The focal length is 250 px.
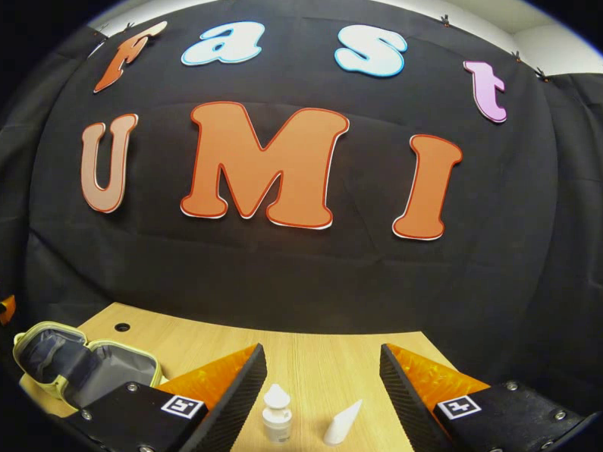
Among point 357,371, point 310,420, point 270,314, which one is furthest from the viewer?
point 270,314

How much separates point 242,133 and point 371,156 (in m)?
0.305

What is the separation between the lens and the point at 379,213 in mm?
595

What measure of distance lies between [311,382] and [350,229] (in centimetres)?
44.6

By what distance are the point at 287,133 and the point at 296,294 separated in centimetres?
46.1

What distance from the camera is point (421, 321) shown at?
68.7 cm

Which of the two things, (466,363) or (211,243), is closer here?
(211,243)

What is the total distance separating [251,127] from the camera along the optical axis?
53.0cm

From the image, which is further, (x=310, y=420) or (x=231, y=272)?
(x=231, y=272)

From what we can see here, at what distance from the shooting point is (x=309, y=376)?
0.516 meters

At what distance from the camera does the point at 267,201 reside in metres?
0.573

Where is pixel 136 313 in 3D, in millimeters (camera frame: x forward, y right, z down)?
(642, -557, 301)

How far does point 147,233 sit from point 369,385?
741 millimetres

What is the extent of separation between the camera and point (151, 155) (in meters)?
0.537

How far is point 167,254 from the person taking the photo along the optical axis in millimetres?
602

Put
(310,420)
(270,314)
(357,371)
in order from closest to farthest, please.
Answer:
(310,420)
(357,371)
(270,314)

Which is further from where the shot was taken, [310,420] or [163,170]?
[163,170]

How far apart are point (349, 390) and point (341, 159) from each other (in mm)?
633

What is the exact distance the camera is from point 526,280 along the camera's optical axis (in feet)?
2.185

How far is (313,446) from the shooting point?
28.5cm

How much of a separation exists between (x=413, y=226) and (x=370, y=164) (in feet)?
0.703

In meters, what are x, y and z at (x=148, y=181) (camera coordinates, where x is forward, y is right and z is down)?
(0.552, -0.396, -0.145)

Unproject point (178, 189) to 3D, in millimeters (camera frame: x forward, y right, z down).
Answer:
(559, -302, -112)
